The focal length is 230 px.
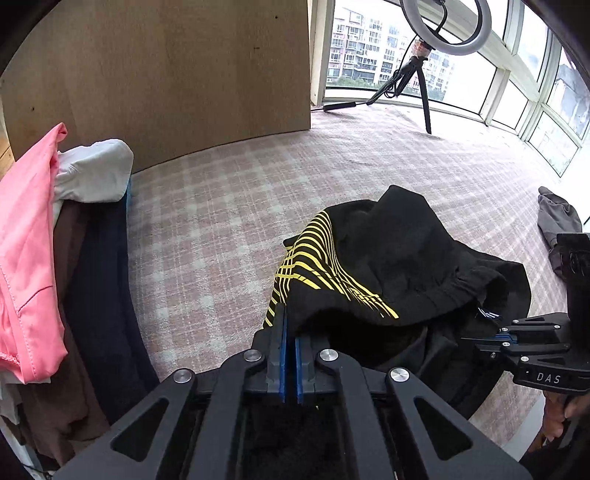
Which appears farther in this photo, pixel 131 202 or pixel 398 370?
pixel 131 202

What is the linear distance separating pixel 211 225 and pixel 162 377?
162mm

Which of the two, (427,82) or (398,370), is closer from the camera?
(398,370)

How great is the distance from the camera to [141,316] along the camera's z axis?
17.4 centimetres

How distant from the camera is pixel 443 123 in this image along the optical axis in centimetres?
47.8

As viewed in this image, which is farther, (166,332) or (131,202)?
(131,202)

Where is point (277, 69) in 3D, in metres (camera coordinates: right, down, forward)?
(-0.021, -0.270, 0.262)

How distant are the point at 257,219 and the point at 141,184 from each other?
19.7cm

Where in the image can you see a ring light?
(446,26)

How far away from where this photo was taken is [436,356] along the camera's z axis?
0.451 feet

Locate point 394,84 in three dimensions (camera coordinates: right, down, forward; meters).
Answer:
(0.228, -0.365, 0.365)

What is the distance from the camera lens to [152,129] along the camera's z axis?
0.844 ft

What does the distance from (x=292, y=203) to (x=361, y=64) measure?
466 mm

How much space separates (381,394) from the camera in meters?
0.06

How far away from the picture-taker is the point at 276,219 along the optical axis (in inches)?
9.48

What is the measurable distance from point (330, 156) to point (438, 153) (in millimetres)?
250

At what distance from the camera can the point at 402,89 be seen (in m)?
0.45

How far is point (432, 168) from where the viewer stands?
32.3 cm
